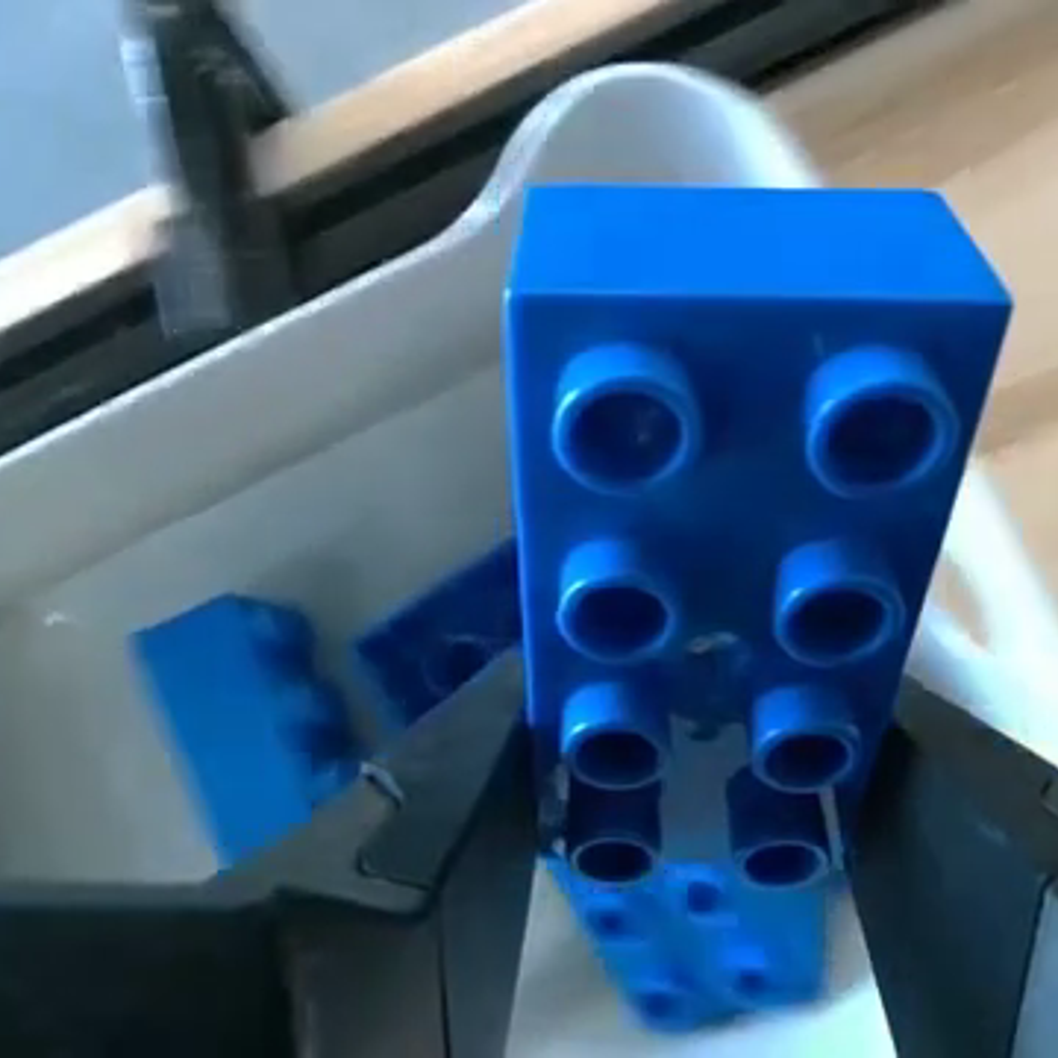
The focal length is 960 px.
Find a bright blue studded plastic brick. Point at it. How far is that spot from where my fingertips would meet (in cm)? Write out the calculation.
Where the fingertips would meet: at (688, 704), depth ≈ 11.0 cm
Bright blue studded plastic brick: at (257, 724), depth ≈ 18.2 cm
Forward = object depth - fingertip depth = 18.2 - 11.0 = 7.2 cm
Right of the fingertips ≈ -7.6 cm
Down from the fingertips ≈ 1.7 cm
Distance = sqrt(forward^2 + right^2 + down^2) = sqrt(7.2^2 + (-7.6)^2 + 1.7^2) = 10.6 cm
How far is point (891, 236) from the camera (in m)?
0.068
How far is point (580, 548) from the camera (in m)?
0.072
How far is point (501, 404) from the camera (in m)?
0.206
